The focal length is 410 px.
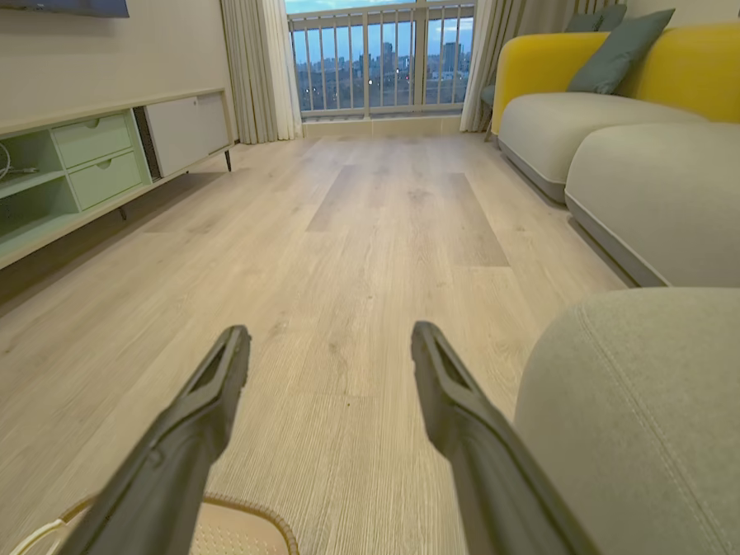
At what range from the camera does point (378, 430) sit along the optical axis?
773mm

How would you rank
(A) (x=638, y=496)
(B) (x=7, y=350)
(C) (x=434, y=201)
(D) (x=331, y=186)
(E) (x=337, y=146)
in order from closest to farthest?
(A) (x=638, y=496) → (B) (x=7, y=350) → (C) (x=434, y=201) → (D) (x=331, y=186) → (E) (x=337, y=146)

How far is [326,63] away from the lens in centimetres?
390.2

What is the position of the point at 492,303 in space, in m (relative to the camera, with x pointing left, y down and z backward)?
(-0.327, 0.073, -1.156)

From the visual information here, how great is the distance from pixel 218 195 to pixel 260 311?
4.387 ft

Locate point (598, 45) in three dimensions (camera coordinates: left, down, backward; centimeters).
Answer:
(-135.9, -138.3, -254.1)

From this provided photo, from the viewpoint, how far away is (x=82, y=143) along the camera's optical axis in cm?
138.2

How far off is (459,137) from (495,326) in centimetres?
273.2

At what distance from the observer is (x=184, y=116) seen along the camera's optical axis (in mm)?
2055

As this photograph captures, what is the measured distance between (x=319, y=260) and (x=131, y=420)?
0.806 metres

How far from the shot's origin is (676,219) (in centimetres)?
98.9

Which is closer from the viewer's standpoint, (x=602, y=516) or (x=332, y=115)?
(x=602, y=516)

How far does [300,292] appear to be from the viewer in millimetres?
1248

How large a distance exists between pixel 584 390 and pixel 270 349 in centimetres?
73.2

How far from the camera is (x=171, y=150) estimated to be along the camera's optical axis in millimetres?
1934

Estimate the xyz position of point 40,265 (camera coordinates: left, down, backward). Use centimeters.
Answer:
(128.3, -4.6, -147.3)

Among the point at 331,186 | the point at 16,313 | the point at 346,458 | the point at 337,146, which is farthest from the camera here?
the point at 337,146

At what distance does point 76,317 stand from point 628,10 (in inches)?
157.74

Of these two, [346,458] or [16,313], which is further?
[16,313]

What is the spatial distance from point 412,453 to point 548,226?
1193 millimetres

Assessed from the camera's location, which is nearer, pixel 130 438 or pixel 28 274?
pixel 130 438

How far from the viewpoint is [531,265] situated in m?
1.352

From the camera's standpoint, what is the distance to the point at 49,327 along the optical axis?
3.571ft
